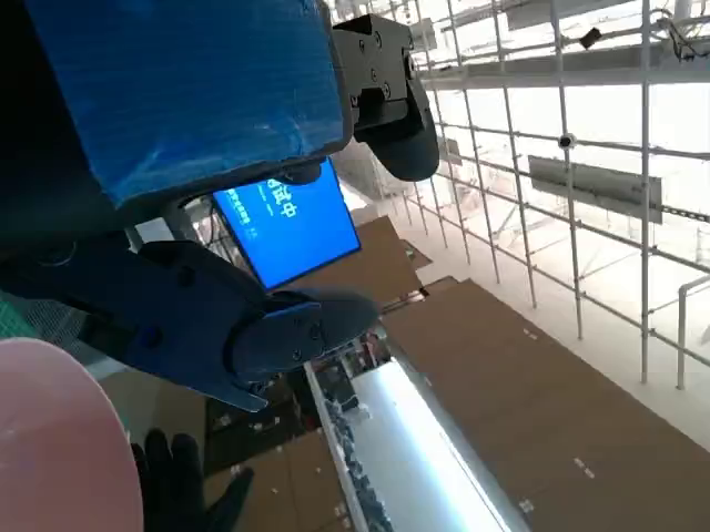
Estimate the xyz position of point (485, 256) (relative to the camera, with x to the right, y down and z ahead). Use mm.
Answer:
(1413, -132, 4662)

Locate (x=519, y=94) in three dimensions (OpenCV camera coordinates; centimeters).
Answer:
(137.8, -144.6, 358.5)

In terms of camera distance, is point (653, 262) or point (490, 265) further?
point (490, 265)

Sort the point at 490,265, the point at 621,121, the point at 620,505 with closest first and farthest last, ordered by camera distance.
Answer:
the point at 620,505 < the point at 621,121 < the point at 490,265

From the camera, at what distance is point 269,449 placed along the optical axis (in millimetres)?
2838

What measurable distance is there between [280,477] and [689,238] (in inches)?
115.37

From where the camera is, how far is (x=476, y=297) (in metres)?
3.707

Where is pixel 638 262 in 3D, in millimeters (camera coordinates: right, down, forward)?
(2046, -49, 3097)

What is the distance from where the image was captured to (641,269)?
119.73 inches

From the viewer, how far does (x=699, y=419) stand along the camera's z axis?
252.3 centimetres

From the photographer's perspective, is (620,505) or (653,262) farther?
(653,262)

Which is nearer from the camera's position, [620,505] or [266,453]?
[620,505]

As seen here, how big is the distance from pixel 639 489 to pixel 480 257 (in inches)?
113.91

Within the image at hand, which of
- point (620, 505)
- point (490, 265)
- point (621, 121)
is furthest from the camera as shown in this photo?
point (490, 265)

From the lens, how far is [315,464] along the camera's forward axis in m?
2.653

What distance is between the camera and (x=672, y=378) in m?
2.800

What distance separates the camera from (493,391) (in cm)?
281.2

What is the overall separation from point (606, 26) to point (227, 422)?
3.562 m

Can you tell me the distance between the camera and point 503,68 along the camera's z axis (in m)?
3.498

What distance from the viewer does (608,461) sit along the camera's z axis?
87.00 inches

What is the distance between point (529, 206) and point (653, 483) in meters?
2.465

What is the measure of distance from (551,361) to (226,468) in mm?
2250

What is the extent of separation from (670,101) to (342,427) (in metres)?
2.854
